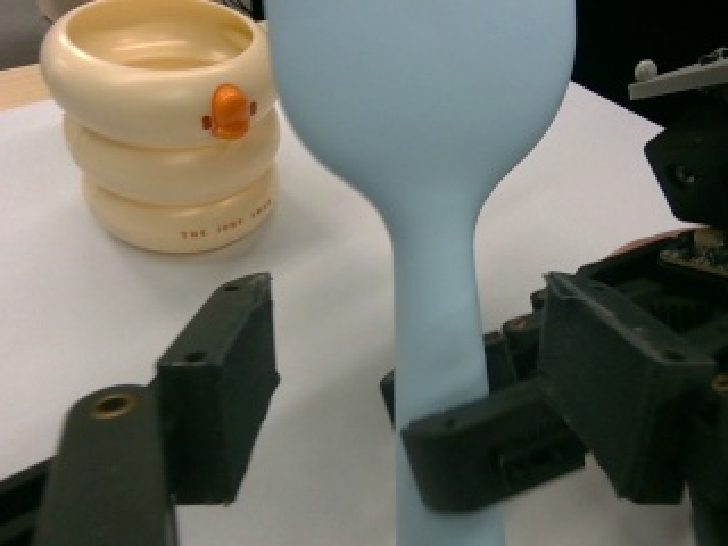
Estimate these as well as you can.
[request] In this image, which is closer: the point at (688, 447) or the point at (315, 383)?
1. the point at (688, 447)
2. the point at (315, 383)
[reply] 1. the point at (688, 447)
[request] Let me check the distance from the point at (315, 383) to the point at (688, 447).
1. 17.3 cm
2. 9.3 cm
[reply] 1. 17.3 cm
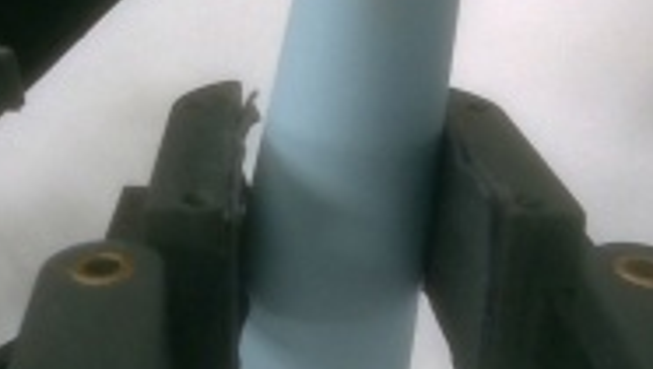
[request] In this image, which is closer: the point at (521, 177) or the point at (156, 110)?
1. the point at (521, 177)
2. the point at (156, 110)
[reply] 1. the point at (521, 177)
[request] Let me check the distance from the point at (156, 110) to the point at (5, 145).
1. 25.2 cm
2. 5.4 cm
3. 11.6 cm
4. 2.5 cm
[reply] 3. 11.6 cm
